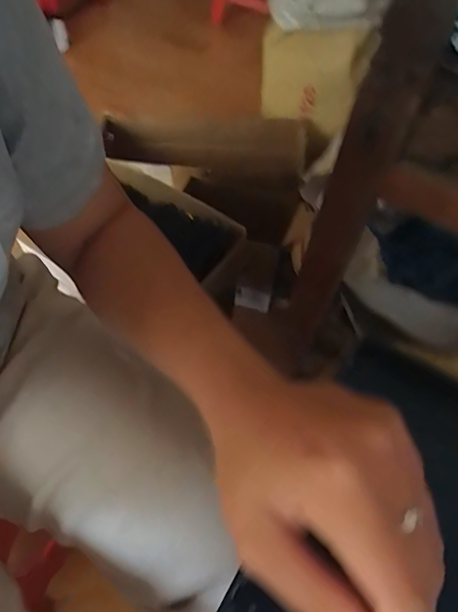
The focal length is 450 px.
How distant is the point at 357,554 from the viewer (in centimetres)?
14.5

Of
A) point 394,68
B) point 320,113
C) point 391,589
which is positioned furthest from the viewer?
point 320,113

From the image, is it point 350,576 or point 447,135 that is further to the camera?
point 447,135

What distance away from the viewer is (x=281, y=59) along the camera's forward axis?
3.616 feet

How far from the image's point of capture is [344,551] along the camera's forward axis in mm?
147

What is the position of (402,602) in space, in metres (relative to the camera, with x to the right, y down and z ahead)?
(0.054, 0.092, 0.140)

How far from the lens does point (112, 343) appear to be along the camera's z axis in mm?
380

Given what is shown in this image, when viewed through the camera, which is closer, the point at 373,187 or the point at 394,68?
the point at 394,68

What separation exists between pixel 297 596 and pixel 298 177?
101.0cm

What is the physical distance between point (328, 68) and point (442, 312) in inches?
27.73

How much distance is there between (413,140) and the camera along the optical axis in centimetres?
35.9

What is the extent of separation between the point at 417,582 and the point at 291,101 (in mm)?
1142

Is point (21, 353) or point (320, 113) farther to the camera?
point (320, 113)

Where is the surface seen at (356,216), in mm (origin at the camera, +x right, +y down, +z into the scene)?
(124, -87, 440)

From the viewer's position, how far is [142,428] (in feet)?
1.075

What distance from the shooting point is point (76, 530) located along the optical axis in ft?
1.070

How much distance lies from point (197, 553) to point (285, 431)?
163 mm

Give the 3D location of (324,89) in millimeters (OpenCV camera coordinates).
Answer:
(218, -494, 1033)

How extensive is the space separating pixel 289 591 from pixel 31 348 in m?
0.308

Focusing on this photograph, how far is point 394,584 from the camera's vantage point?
0.141 meters

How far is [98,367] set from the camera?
37.0 cm

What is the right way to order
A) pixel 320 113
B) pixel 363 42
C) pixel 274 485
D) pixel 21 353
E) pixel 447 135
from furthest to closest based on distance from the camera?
pixel 320 113
pixel 363 42
pixel 21 353
pixel 447 135
pixel 274 485

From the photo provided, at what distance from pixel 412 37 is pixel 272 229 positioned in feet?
2.731
